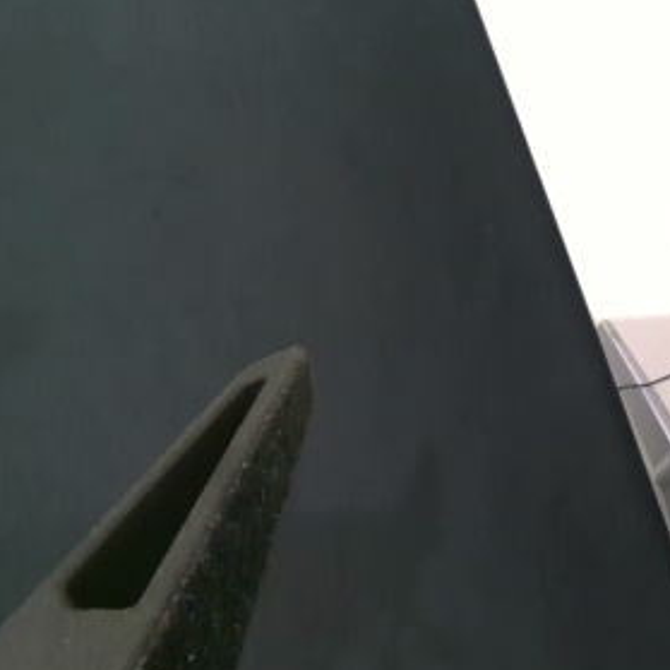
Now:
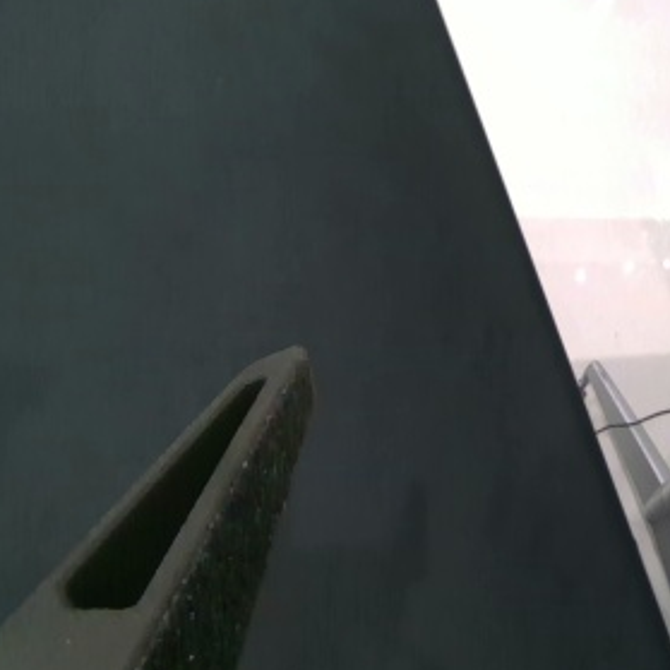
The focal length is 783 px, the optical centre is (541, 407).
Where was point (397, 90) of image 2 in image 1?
[408, 26]
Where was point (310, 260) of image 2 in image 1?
[317, 206]
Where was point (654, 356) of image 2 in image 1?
[665, 317]
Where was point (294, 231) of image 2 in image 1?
[299, 175]
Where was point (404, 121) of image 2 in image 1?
[416, 59]
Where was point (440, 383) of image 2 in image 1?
[455, 337]
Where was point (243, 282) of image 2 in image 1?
[246, 228]
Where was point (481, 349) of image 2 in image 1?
[497, 303]
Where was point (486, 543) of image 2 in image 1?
[503, 507]
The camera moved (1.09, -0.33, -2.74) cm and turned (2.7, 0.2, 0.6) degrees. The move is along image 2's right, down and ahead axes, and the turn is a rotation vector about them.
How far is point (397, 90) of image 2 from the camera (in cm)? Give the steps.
Match in image 1: (408, 26)
Lens distortion: small
With the camera's turn undone = (408, 26) rotated by (-2.7, -0.2, -0.6) degrees = (404, 72)
Disparity in y = 72 - 90 = -18 px
Pixels from centre = 72 - 407 = -335 px
Depth = (focal length · move down - pixels from centre · move ahead) / disparity = (783 · (-0.33) - (-335) · (-2.74)) / (-18) = (-258.39 - 917.9) / (-18) = -1176.29 / (-18) = 65.3 cm
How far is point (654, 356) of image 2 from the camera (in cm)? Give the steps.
Match in image 1: (665, 317)
Lens distortion: small
With the camera's turn undone = (665, 317) rotated by (-2.7, -0.2, -0.6) degrees = (661, 353)
Disparity in x = 661 - 654 = 7 px, too small to triangulate
Estimated depth ≈ 155.6 cm
